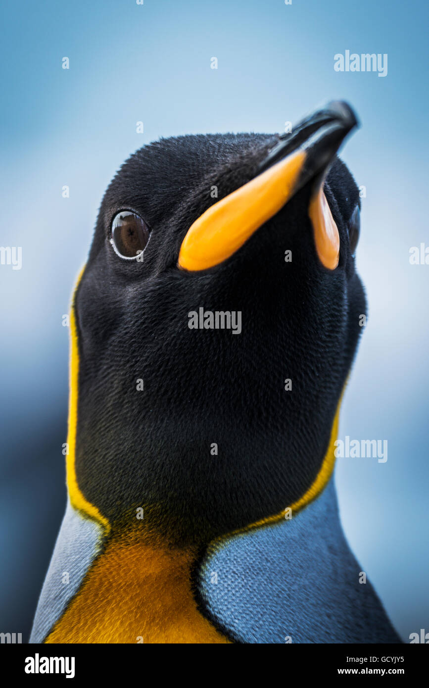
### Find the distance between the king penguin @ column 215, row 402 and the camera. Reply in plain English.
In this image, the depth of the king penguin @ column 215, row 402 is roughly 322 mm.

